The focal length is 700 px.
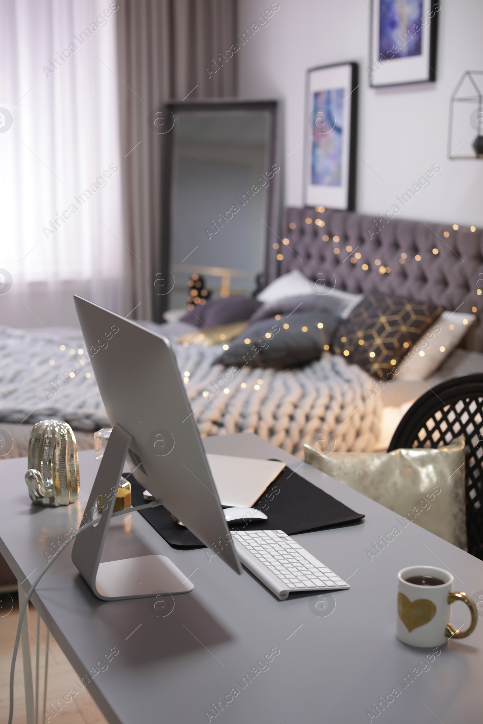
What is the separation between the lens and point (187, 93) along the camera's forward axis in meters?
4.74

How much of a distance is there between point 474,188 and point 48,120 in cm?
271

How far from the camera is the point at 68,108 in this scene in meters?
4.38

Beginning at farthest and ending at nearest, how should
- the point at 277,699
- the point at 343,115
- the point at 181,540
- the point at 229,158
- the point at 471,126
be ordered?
the point at 229,158 > the point at 343,115 > the point at 471,126 > the point at 181,540 > the point at 277,699

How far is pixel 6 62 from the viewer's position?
13.6 ft

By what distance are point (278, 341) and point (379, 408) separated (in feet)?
1.85

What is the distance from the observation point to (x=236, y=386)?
262 centimetres

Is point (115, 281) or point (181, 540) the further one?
point (115, 281)

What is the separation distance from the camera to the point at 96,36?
14.4 feet

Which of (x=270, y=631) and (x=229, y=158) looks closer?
(x=270, y=631)

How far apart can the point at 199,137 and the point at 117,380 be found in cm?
377

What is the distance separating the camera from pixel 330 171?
387 cm

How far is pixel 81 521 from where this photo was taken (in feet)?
3.68

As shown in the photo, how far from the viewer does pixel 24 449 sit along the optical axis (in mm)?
2195

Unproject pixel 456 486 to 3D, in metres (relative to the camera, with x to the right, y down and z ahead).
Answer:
(0.47, 0.27, 1.51)

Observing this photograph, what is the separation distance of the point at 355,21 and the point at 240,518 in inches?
123

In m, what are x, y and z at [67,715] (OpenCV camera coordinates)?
(-0.45, 0.92, 1.81)

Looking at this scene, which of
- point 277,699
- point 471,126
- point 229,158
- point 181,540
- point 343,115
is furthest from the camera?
point 229,158

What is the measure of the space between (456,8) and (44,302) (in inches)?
115

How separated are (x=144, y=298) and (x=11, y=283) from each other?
90 centimetres

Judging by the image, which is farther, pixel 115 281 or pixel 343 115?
pixel 115 281

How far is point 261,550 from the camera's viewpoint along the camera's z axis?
3.75 feet

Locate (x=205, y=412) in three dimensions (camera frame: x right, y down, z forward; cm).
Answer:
(-12, 17, 234)
